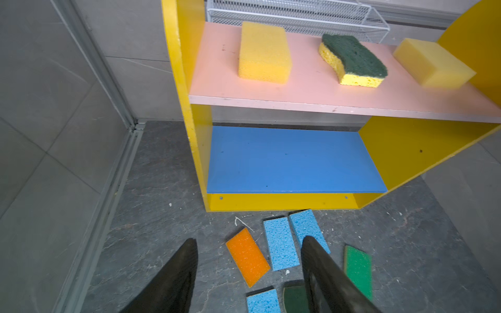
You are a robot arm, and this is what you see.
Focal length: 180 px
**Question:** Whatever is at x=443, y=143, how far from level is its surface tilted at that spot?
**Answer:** 87°

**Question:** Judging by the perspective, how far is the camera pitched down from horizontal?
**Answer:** 55°

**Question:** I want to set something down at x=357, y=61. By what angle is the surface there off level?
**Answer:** 3°

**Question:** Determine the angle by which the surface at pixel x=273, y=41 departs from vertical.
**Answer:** 88°

